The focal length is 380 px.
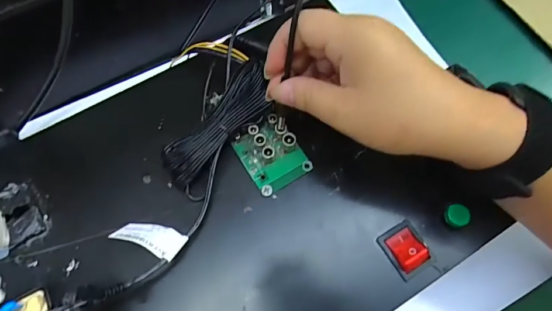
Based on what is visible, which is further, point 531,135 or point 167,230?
point 167,230

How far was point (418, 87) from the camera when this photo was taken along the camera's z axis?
0.601 feet

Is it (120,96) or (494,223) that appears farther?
(120,96)

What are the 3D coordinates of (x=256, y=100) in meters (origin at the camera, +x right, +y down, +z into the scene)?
(-0.013, -0.036, 0.249)

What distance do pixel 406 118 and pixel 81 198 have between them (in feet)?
0.699

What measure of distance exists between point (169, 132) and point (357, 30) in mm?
149

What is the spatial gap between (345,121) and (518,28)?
0.962 feet

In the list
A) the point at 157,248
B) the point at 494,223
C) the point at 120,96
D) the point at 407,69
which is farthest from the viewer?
the point at 120,96

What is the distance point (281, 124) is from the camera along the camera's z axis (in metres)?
0.249

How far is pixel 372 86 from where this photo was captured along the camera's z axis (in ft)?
0.624

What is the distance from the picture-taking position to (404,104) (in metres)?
0.185

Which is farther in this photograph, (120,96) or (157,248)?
(120,96)

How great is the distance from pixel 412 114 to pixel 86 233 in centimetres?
21.1

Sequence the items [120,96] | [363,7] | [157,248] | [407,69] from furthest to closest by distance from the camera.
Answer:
[363,7] → [120,96] → [157,248] → [407,69]

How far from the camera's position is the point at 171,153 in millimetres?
249

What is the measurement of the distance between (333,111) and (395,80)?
0.037 m

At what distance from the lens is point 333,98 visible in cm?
20.5

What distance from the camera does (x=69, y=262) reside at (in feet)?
0.775

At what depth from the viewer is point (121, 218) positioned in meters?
0.250

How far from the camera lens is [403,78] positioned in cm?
18.3

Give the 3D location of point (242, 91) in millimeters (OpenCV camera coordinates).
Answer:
(-22, -42, 250)

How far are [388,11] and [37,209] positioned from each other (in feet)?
1.181

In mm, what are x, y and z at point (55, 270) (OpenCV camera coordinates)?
(-137, 72, 234)
